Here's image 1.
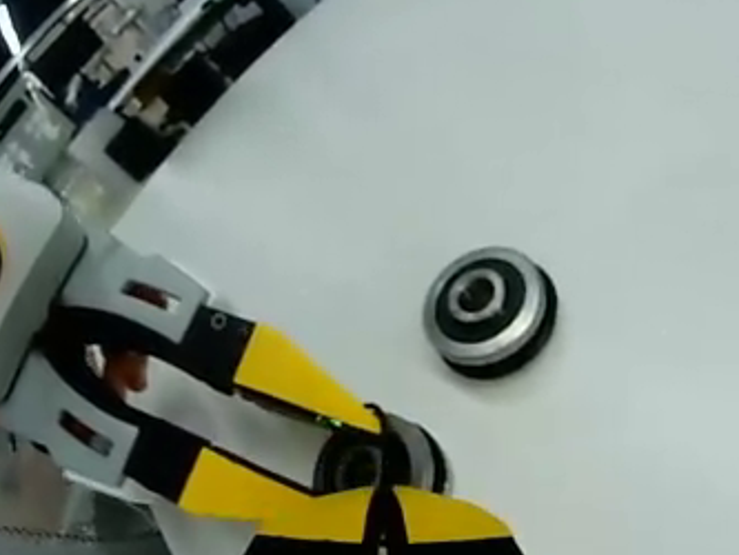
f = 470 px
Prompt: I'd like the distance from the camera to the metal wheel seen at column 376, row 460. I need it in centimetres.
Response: 13.4cm

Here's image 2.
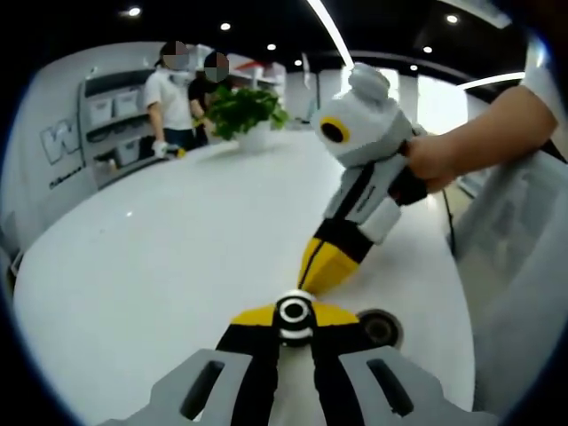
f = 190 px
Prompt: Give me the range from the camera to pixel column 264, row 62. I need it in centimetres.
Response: 311.4cm

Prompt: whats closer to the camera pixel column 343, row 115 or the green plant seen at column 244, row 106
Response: pixel column 343, row 115

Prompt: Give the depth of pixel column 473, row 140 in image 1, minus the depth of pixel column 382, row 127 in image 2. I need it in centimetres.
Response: 10.8cm

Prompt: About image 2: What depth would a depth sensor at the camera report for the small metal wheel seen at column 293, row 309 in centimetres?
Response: 12.1cm

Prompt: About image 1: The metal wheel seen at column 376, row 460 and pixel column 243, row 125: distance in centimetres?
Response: 39.5cm

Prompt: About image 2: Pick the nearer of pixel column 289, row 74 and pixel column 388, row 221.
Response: pixel column 388, row 221

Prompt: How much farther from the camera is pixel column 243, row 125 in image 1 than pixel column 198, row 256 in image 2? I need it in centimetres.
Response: 24.6cm

